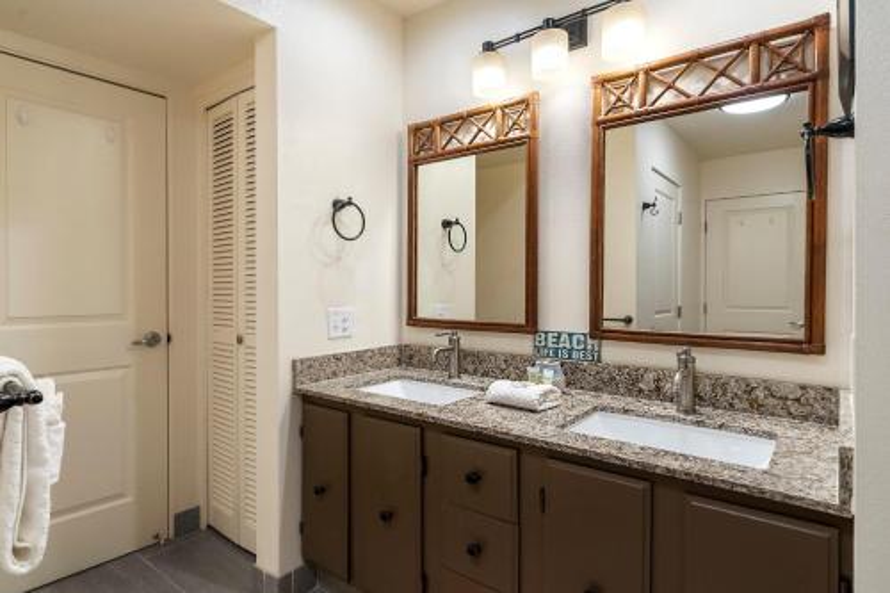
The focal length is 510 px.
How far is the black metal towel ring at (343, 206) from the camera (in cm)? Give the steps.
Endpoints: (349, 196), (349, 241)
Physical span ≈ 18.6 cm
Span in the image = 241 − 196 = 45 px
Distance from the camera = focal length × physical span ÷ span in the image = 510 × 18.6 ÷ 45 = 210.8 cm
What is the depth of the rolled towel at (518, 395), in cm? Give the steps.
Endpoints: (485, 390), (560, 401)
Physical span ≈ 24.4 cm
Span in the image = √((560 − 485)² + (401 − 390)²) = 76 px
Distance from the camera = focal length × physical span ÷ span in the image = 510 × 24.4 ÷ 76 = 163.7 cm
